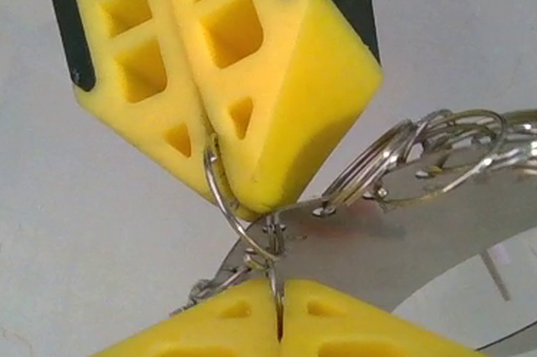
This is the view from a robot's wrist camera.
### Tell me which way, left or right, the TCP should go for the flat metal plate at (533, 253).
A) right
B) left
A

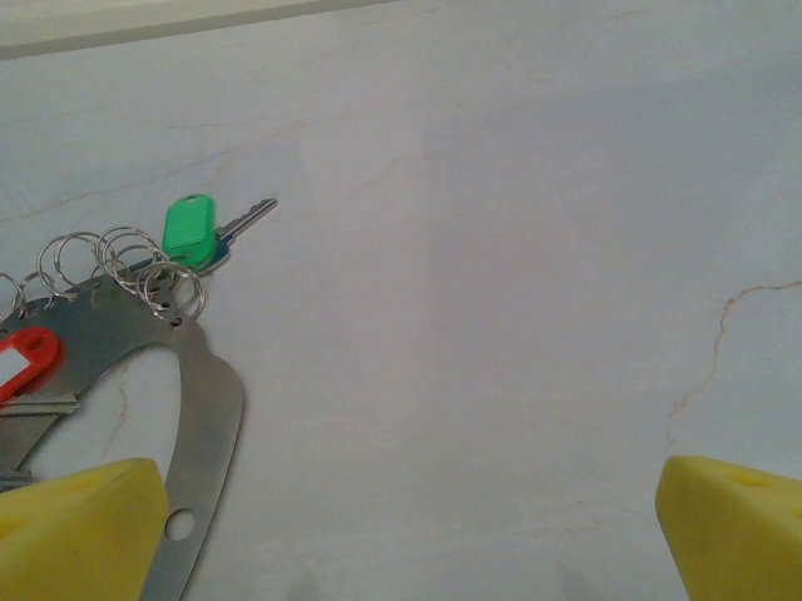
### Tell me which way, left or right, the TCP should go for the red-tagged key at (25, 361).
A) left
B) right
A

